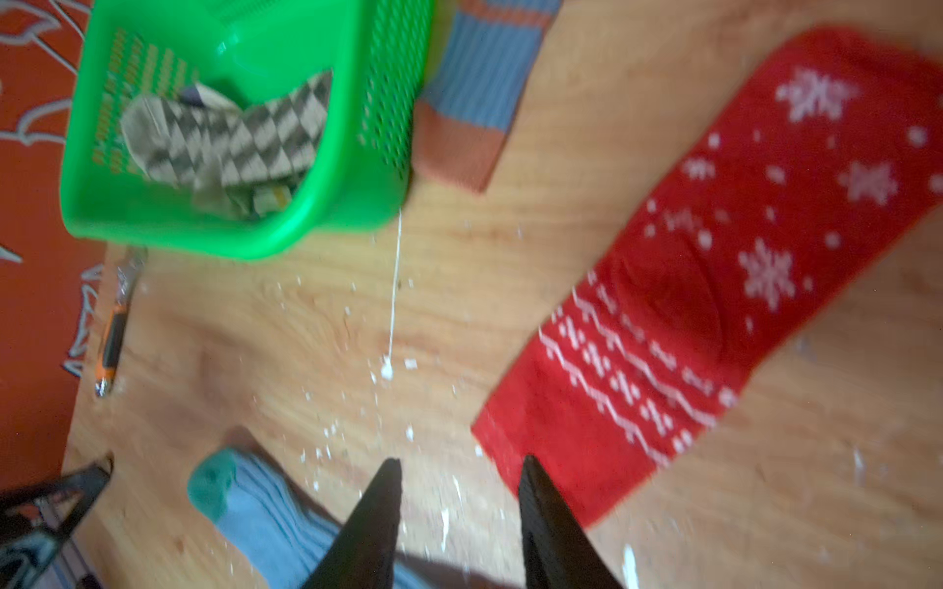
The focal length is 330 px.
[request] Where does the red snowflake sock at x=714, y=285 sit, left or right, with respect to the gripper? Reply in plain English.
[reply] The red snowflake sock at x=714, y=285 is positioned to the gripper's right.
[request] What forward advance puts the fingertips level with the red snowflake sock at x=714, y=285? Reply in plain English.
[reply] The red snowflake sock at x=714, y=285 lies ahead of the gripper tips, along the gripper axis, by 2.8 in.
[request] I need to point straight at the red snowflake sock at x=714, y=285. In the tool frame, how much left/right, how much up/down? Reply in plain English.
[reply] To line the gripper up with the red snowflake sock at x=714, y=285 in its own frame, it should move 4.4 in right and 0.9 in up.
